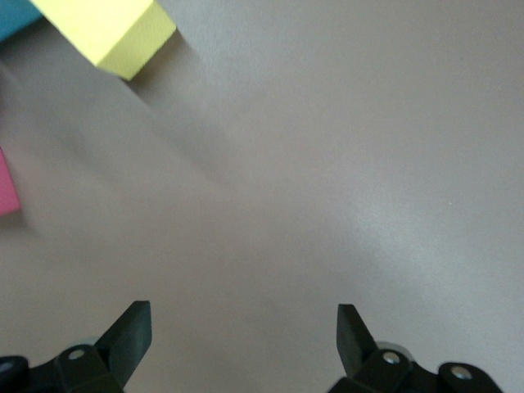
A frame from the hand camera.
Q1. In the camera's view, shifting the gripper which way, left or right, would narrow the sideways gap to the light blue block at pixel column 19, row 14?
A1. Left

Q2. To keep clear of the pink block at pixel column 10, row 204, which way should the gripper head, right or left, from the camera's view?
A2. Right

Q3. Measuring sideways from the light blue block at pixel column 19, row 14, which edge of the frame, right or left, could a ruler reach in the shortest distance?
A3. Left

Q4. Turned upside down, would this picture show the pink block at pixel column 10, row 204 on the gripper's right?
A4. Yes

